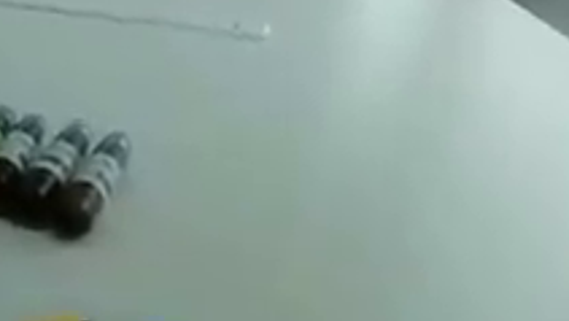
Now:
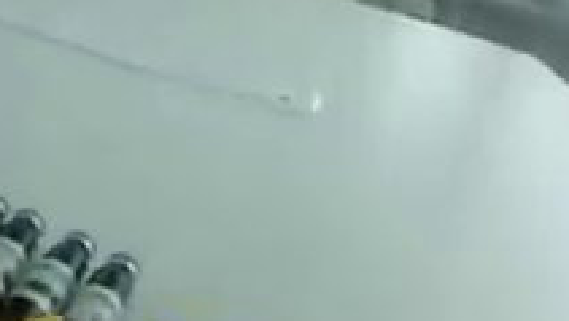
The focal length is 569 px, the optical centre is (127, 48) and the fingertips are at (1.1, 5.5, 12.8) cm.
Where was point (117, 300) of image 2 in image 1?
[116, 166]
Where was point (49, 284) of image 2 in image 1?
[59, 157]
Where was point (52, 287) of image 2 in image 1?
[62, 159]
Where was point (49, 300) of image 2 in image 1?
[61, 169]
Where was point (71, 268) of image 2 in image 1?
[75, 146]
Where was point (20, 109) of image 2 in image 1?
[9, 55]
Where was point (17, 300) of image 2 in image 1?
[34, 171]
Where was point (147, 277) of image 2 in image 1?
[137, 158]
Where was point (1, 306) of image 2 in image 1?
[22, 177]
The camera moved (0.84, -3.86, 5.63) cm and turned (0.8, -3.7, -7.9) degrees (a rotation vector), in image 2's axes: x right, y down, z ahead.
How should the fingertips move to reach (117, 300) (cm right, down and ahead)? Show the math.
In image 1: (116, 166)
Lens distortion: too large to triangulate
Depth ≈ 20.0 cm
Right of the camera ≈ -0.4 cm
Down from the camera ≈ 9.5 cm
From the fingertips = (right, down, depth) − fingertips = (-0.4, 9.5, 20.0) − (1.1, 5.5, 12.8) = (-1.5, 4.0, 7.2) cm
Between the fingers? no
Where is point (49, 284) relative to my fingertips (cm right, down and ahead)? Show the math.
In image 1: (59, 157)
Lens distortion: too large to triangulate
Depth ≈ 19.9 cm
Right of the camera ≈ -2.9 cm
Down from the camera ≈ 8.8 cm
From the fingertips = (right, down, depth) − fingertips = (-2.9, 8.8, 19.9) − (1.1, 5.5, 12.8) = (-4.0, 3.3, 7.1) cm
Between the fingers? no
